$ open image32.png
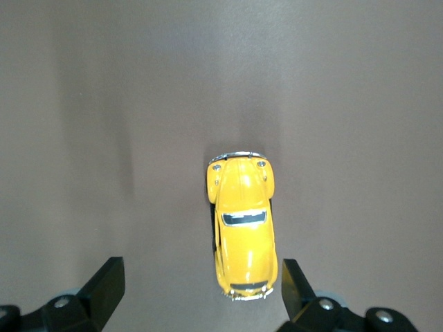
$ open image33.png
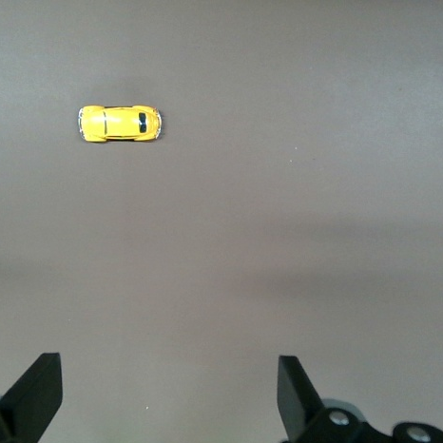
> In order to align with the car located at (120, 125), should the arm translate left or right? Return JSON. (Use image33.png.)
{"answer": "left"}
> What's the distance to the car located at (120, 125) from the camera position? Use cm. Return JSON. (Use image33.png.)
{"answer_cm": 48.5}
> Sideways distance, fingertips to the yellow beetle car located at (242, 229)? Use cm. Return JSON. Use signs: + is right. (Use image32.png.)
{"right_cm": 2.4}
